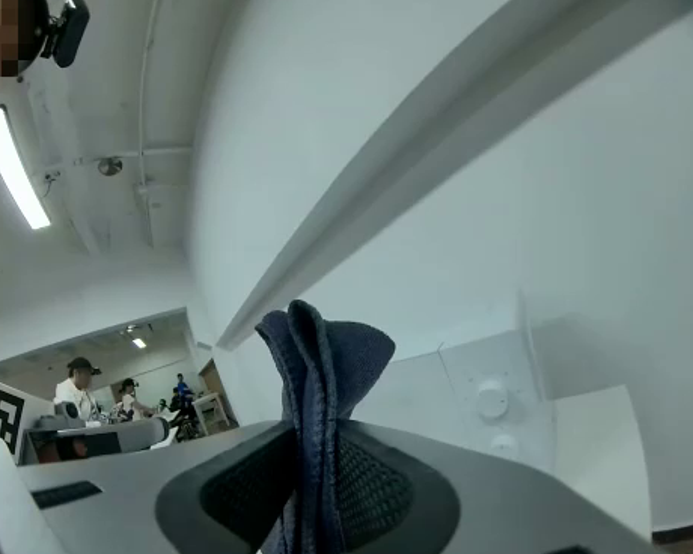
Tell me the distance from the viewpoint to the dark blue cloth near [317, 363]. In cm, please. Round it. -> 9 cm
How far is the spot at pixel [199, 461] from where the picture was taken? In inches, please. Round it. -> 2 in
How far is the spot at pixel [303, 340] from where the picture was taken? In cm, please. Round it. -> 9 cm
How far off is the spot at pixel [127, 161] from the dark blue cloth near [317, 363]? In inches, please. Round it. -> 109 in
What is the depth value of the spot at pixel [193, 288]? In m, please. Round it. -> 2.75 m
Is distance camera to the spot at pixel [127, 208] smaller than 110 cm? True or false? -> False
